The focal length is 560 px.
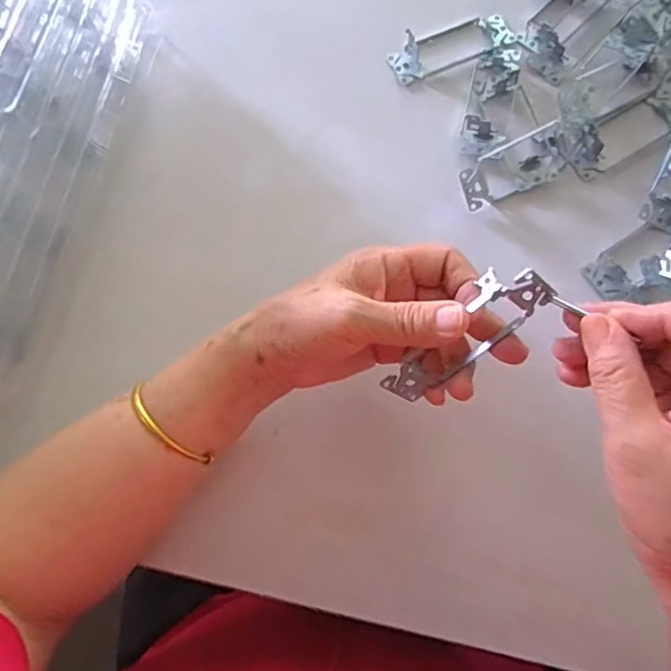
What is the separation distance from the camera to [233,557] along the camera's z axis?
378 mm

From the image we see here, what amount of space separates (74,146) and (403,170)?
0.823 ft

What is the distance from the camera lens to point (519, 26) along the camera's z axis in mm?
462

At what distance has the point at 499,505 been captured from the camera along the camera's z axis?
0.37m

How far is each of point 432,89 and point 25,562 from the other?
43.4cm

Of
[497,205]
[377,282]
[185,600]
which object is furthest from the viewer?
[185,600]

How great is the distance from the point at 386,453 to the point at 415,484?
0.03 meters

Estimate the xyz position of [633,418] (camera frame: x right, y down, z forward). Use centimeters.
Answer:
(13.5, 3.7, 26.2)

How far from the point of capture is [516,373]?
369 mm

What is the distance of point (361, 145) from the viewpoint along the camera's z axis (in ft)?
1.49

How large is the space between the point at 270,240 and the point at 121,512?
221 mm

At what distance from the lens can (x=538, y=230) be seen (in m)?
0.43

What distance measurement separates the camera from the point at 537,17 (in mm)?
463

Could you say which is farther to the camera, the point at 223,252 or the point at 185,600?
the point at 185,600

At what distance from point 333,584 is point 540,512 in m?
0.14

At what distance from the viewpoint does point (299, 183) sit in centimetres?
45.3

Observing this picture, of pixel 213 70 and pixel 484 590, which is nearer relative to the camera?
pixel 484 590

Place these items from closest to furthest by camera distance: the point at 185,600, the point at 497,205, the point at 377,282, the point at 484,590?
the point at 377,282 < the point at 484,590 < the point at 497,205 < the point at 185,600

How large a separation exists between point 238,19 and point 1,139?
22.5 cm

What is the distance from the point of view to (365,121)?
0.46 m

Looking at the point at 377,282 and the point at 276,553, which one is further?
the point at 276,553

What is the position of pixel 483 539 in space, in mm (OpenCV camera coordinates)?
(93, 128, 371)

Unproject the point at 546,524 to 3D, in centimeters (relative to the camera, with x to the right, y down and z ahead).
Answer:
(13.2, 11.8, 36.7)
